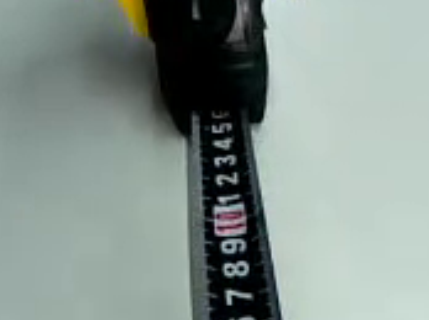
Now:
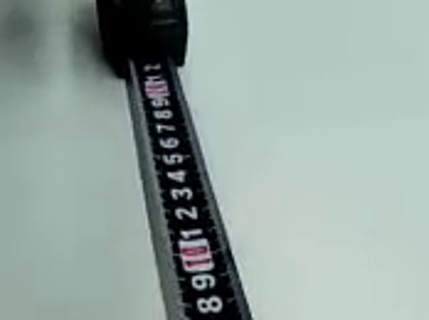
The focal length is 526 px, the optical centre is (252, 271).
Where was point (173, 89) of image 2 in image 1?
[240, 139]
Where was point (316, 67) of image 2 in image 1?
[417, 132]
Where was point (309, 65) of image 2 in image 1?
[408, 128]
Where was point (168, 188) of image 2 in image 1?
[220, 288]
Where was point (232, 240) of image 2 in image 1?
out of view
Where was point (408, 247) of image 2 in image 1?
out of view
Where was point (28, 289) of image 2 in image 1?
out of view
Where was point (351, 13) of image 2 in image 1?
out of view
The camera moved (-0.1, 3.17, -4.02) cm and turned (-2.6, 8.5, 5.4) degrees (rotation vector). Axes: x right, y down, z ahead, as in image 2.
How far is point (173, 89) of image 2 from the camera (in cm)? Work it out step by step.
In image 1: (240, 139)
Lens distortion: too large to triangulate
Estimated depth ≈ 23.1 cm
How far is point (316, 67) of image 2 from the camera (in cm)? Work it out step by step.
In image 1: (417, 132)
Lens distortion: too large to triangulate
Estimated depth ≈ 25.8 cm
